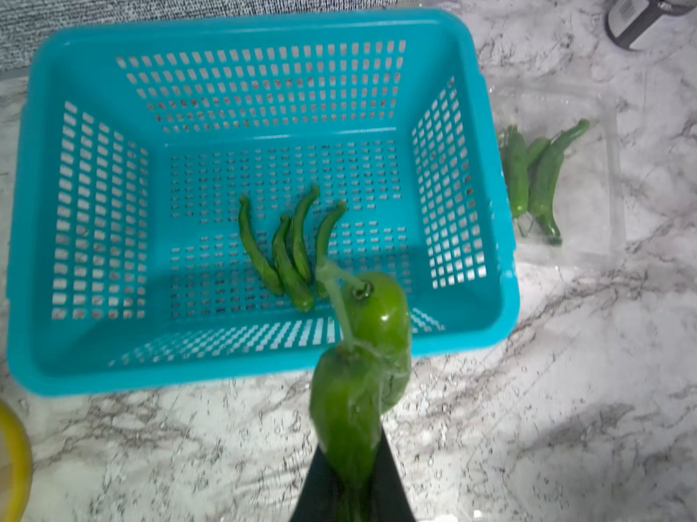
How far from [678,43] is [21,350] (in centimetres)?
72.3

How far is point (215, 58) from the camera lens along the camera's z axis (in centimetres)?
25.0

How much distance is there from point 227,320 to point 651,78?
56.2 cm

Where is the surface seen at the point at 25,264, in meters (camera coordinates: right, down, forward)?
(-0.219, 0.002, 0.193)

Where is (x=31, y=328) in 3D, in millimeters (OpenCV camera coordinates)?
(-210, 42, 189)

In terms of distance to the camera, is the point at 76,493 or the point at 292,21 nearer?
the point at 292,21

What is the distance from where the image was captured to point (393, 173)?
33.0 centimetres

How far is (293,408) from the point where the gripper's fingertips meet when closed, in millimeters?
211

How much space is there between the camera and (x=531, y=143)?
32.4cm

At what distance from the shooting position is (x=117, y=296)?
25.3 cm

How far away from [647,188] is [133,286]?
55.9 cm

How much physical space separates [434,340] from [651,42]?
453 millimetres

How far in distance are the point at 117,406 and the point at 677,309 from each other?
583 mm

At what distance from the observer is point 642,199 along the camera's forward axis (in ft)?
1.113

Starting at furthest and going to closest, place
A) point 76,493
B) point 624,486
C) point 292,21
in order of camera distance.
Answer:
point 624,486
point 76,493
point 292,21

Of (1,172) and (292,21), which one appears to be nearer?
(292,21)

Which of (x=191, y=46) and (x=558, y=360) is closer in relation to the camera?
(x=191, y=46)

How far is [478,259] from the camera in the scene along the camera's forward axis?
9.29 inches

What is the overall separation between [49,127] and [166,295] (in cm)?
15.3

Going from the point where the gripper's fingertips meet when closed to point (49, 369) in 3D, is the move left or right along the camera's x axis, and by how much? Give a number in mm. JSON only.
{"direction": "left", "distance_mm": 196}

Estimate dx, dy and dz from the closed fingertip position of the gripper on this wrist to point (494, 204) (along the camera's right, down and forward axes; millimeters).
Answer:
(111, -91, 127)

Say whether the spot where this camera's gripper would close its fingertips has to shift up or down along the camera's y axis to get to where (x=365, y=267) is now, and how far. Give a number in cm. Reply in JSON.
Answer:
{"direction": "up", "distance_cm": 4.5}

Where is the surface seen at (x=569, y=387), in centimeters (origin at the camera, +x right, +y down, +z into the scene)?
(22.4, 12.1, 30.0)

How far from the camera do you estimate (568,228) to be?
1.077 feet

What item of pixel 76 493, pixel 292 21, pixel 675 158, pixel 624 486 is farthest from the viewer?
pixel 675 158

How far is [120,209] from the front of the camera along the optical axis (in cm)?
26.7

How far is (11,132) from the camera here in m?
0.312
